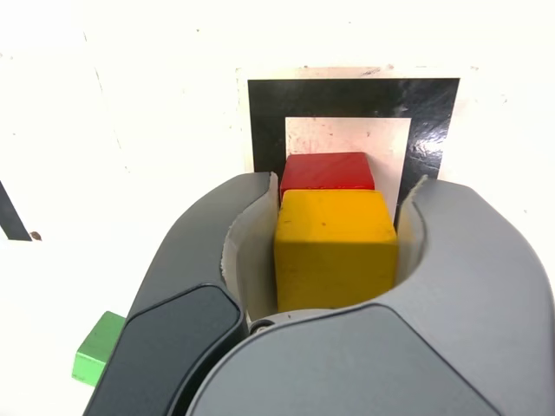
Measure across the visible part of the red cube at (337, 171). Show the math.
True size ≈ 4.0 cm
Edge pixels: (283, 175), (370, 169)
Size in the image = √((370 - 283)² + (175 - 169)²) = 87 px
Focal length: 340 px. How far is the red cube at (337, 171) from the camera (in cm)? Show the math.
Depth = focal length · true size / size in the image = 340 · 4.0 / 87 = 15.6 cm
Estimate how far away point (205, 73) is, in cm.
16.5
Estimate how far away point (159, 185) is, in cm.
20.3
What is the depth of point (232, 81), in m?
0.165
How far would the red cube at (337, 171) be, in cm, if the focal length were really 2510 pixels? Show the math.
Depth = focal length · true size / size in the image = 2510 · 4.0 / 87 = 115.4 cm
